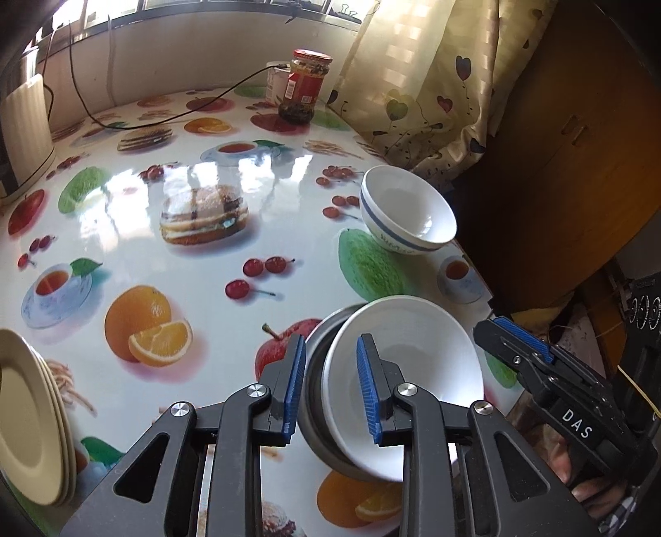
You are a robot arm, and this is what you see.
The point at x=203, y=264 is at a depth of 20 centimeters.
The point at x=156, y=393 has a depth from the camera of 14 centimeters.
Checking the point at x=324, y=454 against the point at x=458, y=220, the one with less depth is the point at x=324, y=454.
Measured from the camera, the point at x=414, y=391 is 8 centimeters away.
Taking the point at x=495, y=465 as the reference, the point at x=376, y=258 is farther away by 23 centimeters.
